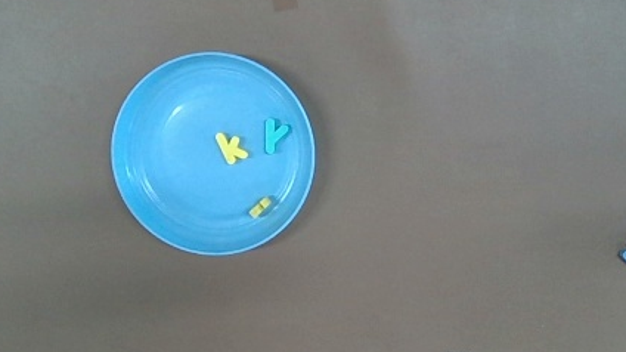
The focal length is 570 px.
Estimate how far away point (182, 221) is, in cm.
57.4
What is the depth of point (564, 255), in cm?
57.9
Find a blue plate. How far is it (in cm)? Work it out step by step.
Location: (194, 198)
Opposite edges: (111, 153), (313, 153)
Size in the image = 313 − 111 = 202 px
Real size ≈ 19.6 cm
Distance = focal length × real size / size in the image = 570 × 19.6 / 202 = 55.3 cm
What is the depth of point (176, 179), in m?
0.574
